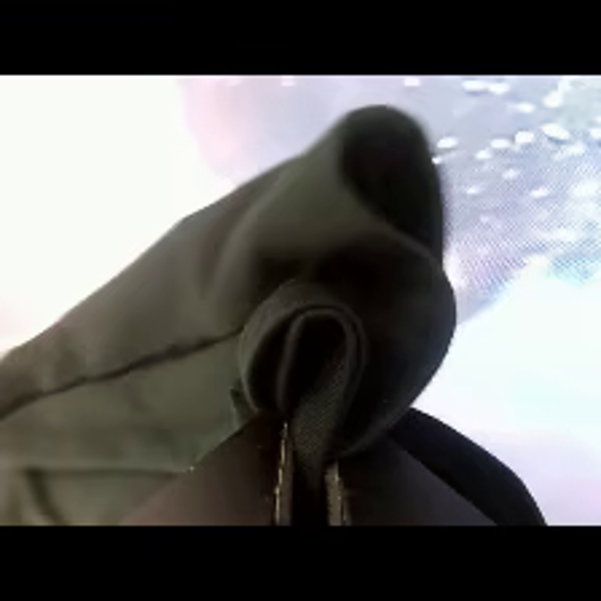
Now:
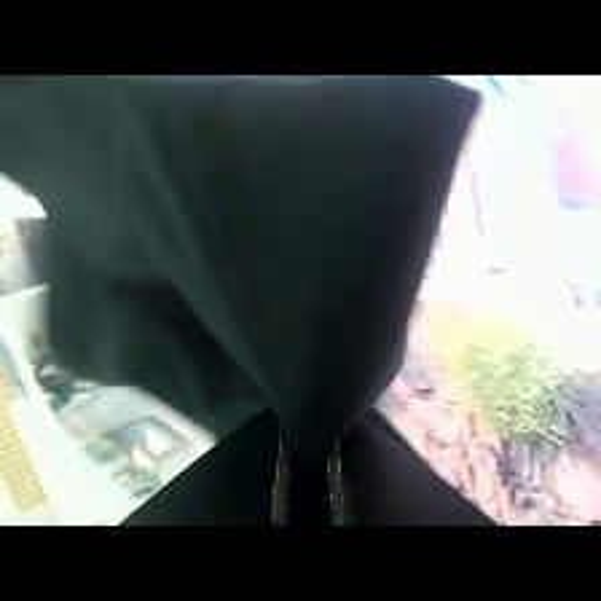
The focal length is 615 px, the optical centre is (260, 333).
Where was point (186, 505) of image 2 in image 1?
on the gripper
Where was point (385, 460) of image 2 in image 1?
on the gripper
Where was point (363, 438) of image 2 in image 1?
on the gripper
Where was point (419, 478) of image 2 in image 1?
on the gripper
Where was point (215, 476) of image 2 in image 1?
on the gripper
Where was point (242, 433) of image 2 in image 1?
on the gripper
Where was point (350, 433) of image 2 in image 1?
on the gripper
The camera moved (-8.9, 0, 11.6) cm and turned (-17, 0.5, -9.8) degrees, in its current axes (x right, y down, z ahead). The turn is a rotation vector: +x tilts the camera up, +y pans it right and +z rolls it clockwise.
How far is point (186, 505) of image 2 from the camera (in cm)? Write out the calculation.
Same point in image 1: it moves with the camera, so can't triangulate
Estimated depth ≈ 10.7 cm
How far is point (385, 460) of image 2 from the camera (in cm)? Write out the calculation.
Same point in image 1: it moves with the camera, so can't triangulate
Estimated depth ≈ 12.9 cm
